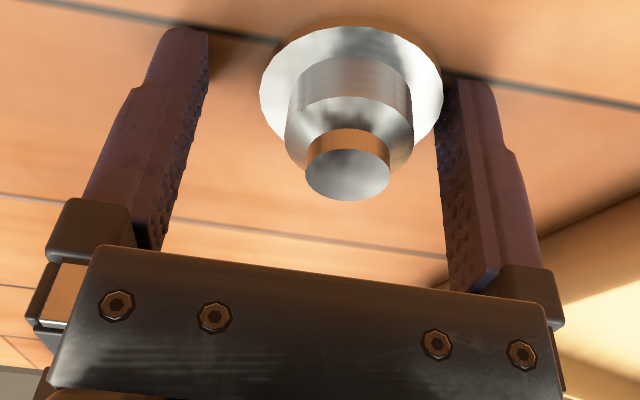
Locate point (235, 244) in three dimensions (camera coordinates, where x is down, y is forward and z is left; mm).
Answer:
(18, 201, 35)

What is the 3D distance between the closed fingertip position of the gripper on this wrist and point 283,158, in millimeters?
36

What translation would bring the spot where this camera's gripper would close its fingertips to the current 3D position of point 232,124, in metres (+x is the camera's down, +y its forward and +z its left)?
(0.009, 0.016, 0.028)

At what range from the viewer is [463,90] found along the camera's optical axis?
120mm

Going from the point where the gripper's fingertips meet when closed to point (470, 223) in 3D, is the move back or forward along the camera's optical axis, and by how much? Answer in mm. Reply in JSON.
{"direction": "back", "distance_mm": 25}

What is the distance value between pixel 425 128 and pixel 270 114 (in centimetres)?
4.3

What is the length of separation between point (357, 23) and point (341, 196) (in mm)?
41

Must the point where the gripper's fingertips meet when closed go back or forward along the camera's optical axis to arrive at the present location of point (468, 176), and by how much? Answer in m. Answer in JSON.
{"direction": "back", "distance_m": 0.021}

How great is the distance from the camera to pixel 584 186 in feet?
0.512

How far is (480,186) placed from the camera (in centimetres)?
10.3

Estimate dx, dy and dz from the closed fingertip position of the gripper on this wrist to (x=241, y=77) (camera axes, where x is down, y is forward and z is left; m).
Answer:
(-0.001, 0.001, 0.023)

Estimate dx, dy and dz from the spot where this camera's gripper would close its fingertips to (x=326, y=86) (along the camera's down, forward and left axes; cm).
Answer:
(0.5, -1.6, 0.1)

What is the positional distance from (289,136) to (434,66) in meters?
0.039

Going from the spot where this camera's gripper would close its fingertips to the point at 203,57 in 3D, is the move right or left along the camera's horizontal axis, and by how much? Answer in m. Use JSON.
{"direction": "left", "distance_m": 0.030}

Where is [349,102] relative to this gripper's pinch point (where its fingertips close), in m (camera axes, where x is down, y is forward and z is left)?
(0.010, -0.019, -0.004)

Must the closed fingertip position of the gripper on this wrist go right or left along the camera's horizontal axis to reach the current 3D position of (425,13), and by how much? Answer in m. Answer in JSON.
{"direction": "right", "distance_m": 0.021}

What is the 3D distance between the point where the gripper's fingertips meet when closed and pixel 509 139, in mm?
56

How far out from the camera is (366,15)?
0.363ft

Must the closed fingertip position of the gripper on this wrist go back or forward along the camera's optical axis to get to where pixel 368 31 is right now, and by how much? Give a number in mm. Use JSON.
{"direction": "back", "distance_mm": 17}

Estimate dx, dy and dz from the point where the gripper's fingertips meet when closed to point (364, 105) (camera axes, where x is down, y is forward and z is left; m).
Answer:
(0.010, -0.019, -0.007)
